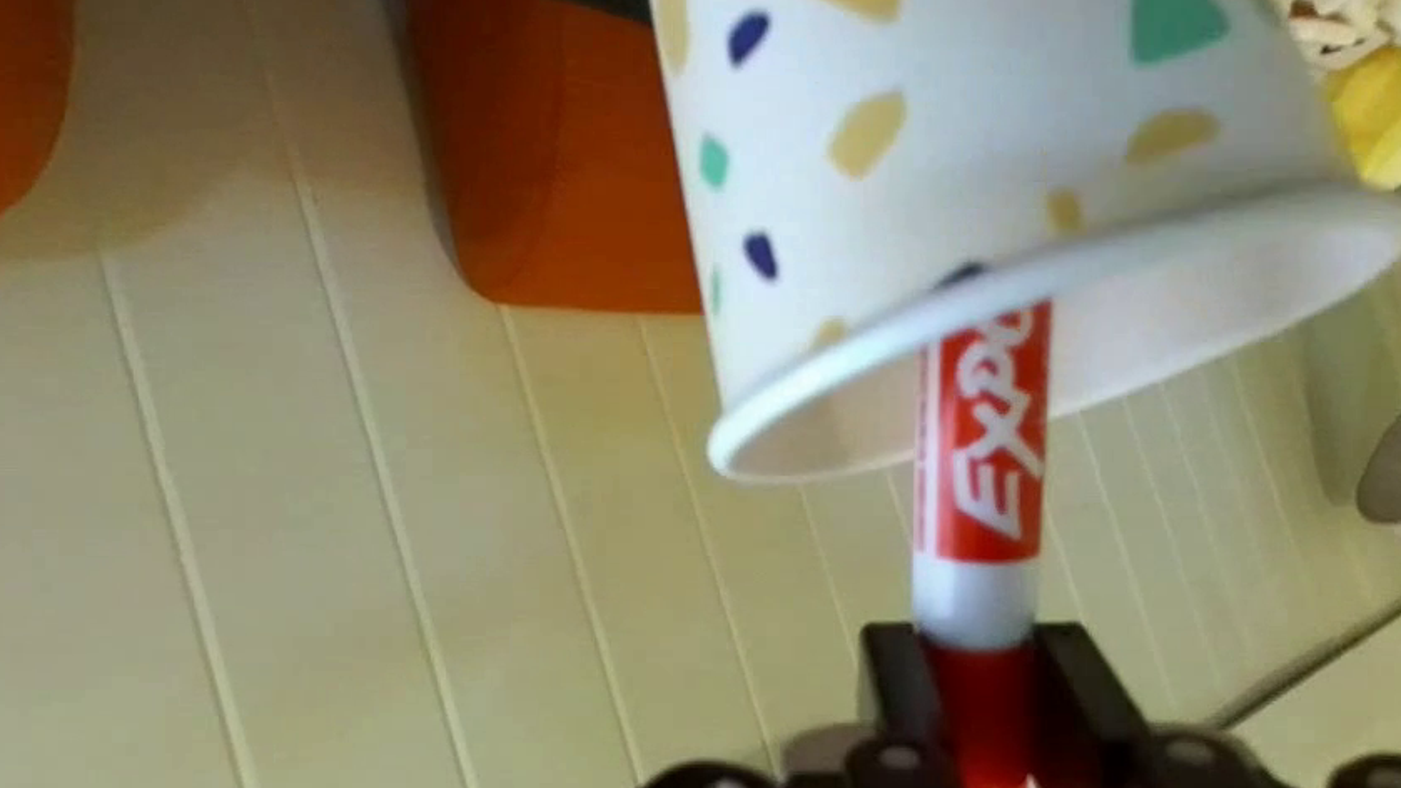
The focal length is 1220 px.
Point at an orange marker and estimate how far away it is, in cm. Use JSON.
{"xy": [992, 476], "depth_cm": 15.8}
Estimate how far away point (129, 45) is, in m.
0.461
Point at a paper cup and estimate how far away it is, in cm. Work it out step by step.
Position in the image: (954, 127)
Edges: (687, 216), (1334, 130)
Apparent size = sqrt((1334 - 687)**2 + (216 - 130)**2) = 653 px
Real size ~ 7.4 cm
Distance from the camera = focal length * real size / apparent size = 1220 * 7.4 / 653 = 13.8 cm
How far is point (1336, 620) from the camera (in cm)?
117.6
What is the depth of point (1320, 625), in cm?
114.1
